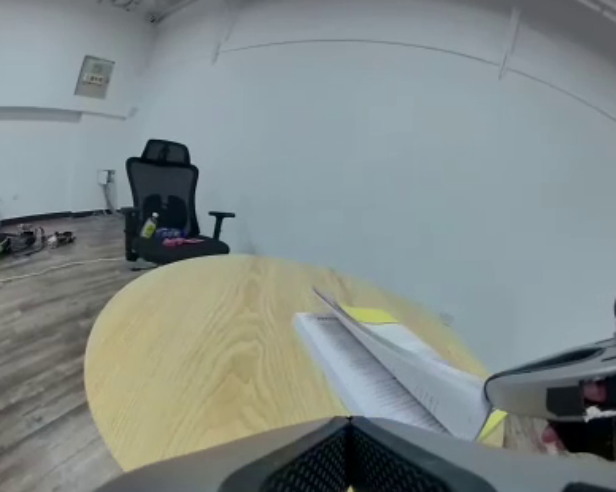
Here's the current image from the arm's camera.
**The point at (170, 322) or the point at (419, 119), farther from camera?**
point at (419, 119)

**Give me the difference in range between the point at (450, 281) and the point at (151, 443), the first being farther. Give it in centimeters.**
131.9

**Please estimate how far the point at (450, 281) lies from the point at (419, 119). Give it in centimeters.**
113.7

